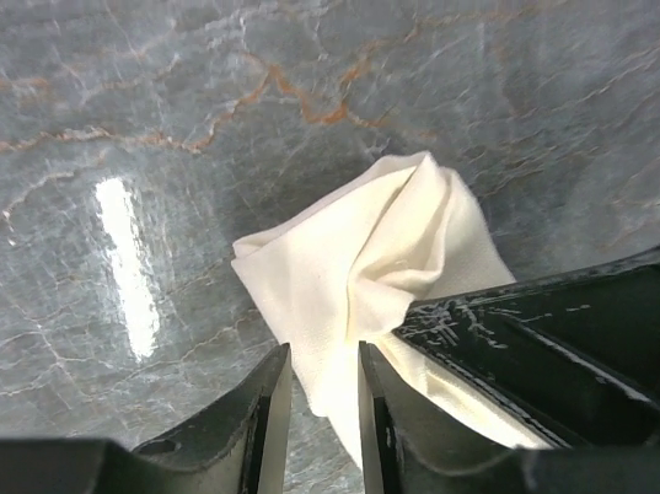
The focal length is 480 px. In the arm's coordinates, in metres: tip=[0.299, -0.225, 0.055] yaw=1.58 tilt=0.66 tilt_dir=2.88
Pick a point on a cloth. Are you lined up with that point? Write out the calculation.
Cloth: pixel (334, 277)
Going straight down, the gripper lands at: (312, 336)
Gap right in the picture ≈ 0.007 m
Gap up in the picture ≈ 0.021 m
Picture right, in the arm's axes = (cos(yaw), sin(yaw)) = (cos(1.58), sin(1.58)) = (-0.009, 1.000)
Picture up, in the arm's axes = (-sin(yaw), cos(yaw)) = (-1.000, -0.009)
Move = gap right × picture right + gap up × picture up = 0.007 × (-0.009, 1.000) + 0.021 × (-1.000, -0.009) = (-0.021, 0.007) m
New position = tip + move = (0.299, -0.225) + (-0.021, 0.007) = (0.278, -0.218) m
Distance to move = √((-0.021)² + 0.007²) = 0.022 m
Lined up (within 0.02 m)? 0.022 ≥ 0.02, so no
